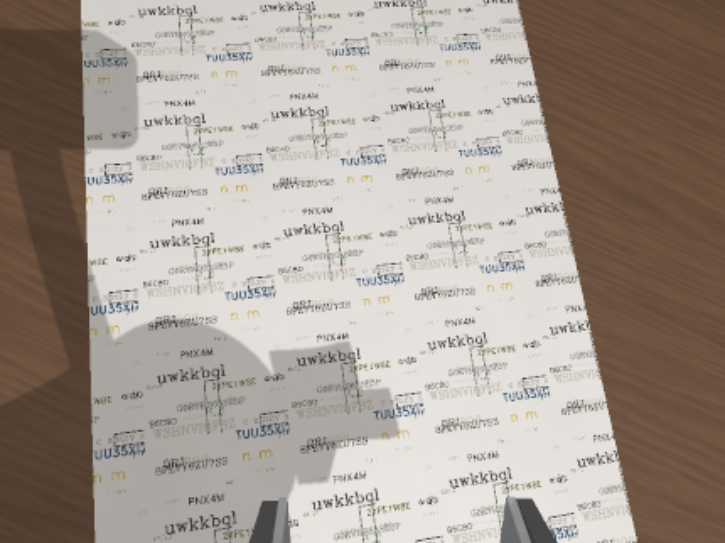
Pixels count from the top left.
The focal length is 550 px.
* **the surface at <714, 238> observed depth:** 267 mm
* **depth at the surface at <302, 176>:** 245 mm
* **lens-to-surface at <634, 498> distance:** 235 mm
* **depth to the surface at <359, 225>:** 244 mm
* **the surface at <442, 34> range from camera:** 270 mm
* **the surface at <585, 130> distance to camera:** 270 mm
* **camera depth of the surface at <690, 107>:** 281 mm
